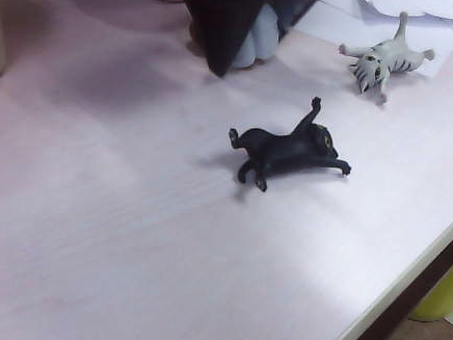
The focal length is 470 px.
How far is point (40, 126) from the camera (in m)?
0.25
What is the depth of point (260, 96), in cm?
27.7
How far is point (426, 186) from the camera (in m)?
0.24
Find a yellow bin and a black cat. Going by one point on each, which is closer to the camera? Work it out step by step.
Yellow bin: pixel (449, 292), depth ≈ 92.3 cm
Black cat: pixel (307, 147), depth ≈ 23.4 cm
Depths: 23.4 < 92.3
Closer to the camera: black cat
